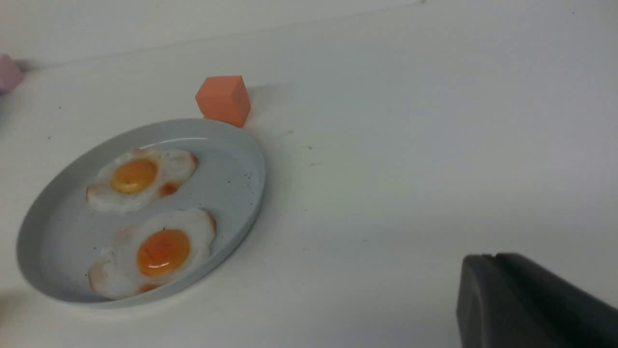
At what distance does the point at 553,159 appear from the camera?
0.317m

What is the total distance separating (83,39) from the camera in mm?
554

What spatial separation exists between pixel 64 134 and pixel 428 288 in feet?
1.282

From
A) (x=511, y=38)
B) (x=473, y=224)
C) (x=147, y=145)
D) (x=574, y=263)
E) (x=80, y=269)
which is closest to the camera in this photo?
(x=574, y=263)

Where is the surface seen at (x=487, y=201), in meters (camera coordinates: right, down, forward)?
(0.116, 0.013, 0.300)

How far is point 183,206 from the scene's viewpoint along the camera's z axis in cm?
34.0

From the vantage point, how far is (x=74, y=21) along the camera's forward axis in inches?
21.15

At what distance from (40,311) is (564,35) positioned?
1.661ft

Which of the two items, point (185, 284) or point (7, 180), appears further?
point (7, 180)

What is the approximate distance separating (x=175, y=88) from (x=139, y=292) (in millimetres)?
267

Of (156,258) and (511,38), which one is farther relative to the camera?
(511,38)

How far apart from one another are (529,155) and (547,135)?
0.095ft

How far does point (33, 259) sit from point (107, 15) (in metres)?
0.343

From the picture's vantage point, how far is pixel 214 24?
1.785 feet

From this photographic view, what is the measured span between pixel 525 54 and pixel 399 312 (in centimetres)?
29.8

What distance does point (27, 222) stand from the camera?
329mm

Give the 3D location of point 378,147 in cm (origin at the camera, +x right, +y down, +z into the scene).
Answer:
(4.9, -2.9, 35.8)

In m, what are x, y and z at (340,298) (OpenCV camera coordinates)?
(0.014, 0.070, 0.265)

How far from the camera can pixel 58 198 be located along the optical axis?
35.7 centimetres

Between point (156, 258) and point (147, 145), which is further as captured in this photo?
point (147, 145)

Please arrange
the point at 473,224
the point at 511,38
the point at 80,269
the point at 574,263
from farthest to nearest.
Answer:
the point at 511,38, the point at 80,269, the point at 473,224, the point at 574,263

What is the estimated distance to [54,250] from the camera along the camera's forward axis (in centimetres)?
32.5

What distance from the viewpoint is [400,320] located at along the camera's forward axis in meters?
0.250
